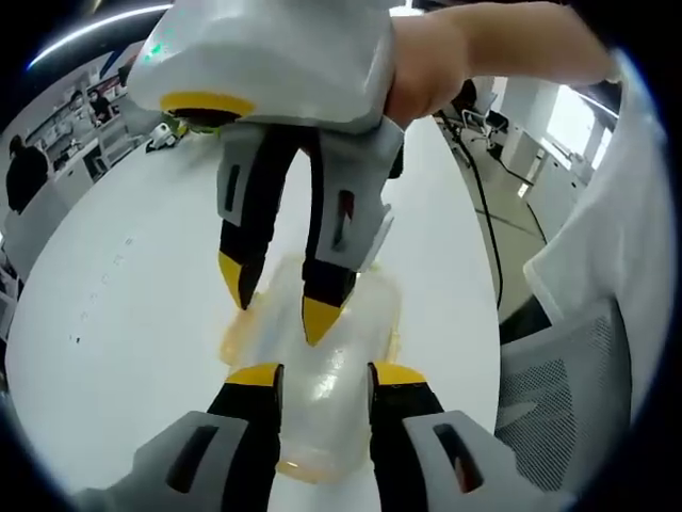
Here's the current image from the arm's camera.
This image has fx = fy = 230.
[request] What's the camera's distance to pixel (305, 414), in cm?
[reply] 17.3 cm.
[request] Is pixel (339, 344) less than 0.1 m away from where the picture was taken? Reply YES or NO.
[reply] NO.
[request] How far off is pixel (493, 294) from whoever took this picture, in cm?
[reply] 26.4 cm.
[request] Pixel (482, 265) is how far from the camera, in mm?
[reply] 297 mm.
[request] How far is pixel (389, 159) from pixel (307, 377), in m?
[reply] 0.200 m.
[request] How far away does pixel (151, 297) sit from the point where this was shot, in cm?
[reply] 22.9 cm.
